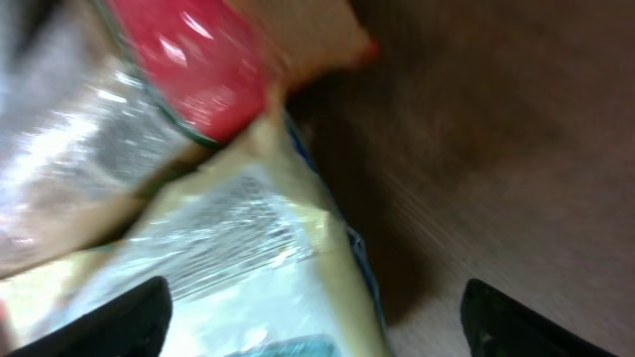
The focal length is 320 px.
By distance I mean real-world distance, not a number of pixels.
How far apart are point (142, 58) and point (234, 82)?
1.34 inches

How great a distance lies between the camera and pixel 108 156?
13.0cm

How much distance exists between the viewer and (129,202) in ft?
0.465

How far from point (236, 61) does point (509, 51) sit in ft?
0.312

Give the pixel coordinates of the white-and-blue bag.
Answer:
(228, 247)

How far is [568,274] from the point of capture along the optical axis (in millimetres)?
119

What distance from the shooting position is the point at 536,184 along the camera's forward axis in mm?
117

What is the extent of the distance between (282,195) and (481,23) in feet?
0.306

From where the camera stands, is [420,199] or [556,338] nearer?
[556,338]

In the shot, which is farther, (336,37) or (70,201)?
(70,201)

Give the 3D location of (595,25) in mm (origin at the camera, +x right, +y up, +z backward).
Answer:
(91, 49, -104)

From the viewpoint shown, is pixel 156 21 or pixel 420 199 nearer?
pixel 156 21

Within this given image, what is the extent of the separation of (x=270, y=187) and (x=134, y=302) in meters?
0.053

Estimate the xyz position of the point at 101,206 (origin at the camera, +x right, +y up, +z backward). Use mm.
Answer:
(-95, -13, -142)

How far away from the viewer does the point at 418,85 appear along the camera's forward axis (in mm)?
123

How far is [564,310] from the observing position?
0.121 m

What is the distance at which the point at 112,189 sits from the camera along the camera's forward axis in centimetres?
13.7

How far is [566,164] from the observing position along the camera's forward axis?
0.113 m
